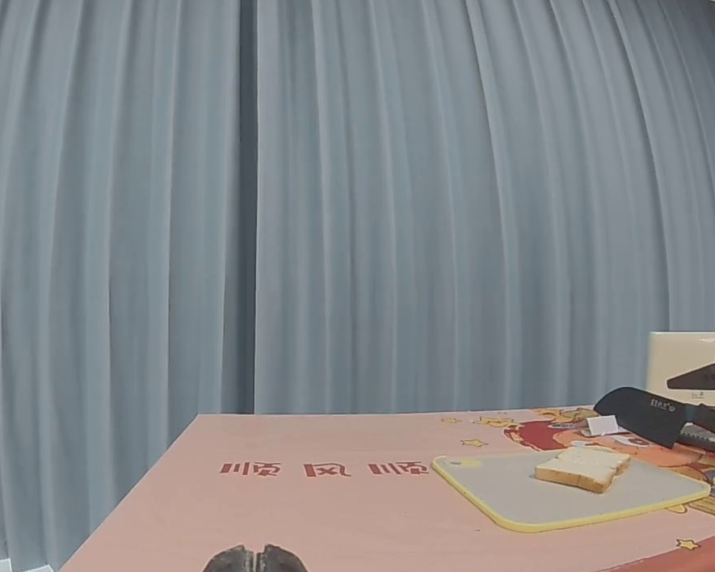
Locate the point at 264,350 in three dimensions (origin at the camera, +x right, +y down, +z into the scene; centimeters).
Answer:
(-26.5, 18.5, 119.1)

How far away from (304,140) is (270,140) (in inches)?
4.71

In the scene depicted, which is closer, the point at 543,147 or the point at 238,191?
the point at 238,191

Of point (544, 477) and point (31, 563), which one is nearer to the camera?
point (544, 477)

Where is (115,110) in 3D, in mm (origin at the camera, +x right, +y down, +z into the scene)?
(-754, -608, 1190)

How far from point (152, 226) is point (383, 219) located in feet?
2.362

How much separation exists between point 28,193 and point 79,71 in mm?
481

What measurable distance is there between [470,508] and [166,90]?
55.99 inches

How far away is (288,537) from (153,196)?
119.3 centimetres

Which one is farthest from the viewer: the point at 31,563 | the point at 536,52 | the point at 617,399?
the point at 536,52

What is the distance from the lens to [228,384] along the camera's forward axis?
46.22 inches

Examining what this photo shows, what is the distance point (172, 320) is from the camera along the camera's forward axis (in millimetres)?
1168

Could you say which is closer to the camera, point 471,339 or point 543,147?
point 471,339

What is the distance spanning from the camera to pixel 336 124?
1.366 meters

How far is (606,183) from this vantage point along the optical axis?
1553mm

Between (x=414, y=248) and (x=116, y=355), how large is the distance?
999 millimetres

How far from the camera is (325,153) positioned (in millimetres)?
1316

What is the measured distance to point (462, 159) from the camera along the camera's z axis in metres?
1.452

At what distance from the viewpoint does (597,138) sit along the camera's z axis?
1.575m

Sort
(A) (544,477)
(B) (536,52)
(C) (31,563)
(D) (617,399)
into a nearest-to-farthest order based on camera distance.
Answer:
(A) (544,477)
(D) (617,399)
(C) (31,563)
(B) (536,52)

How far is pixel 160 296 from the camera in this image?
116.3 cm

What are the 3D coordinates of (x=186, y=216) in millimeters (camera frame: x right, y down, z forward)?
(-512, -225, 1214)

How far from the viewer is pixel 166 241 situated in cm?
117.5
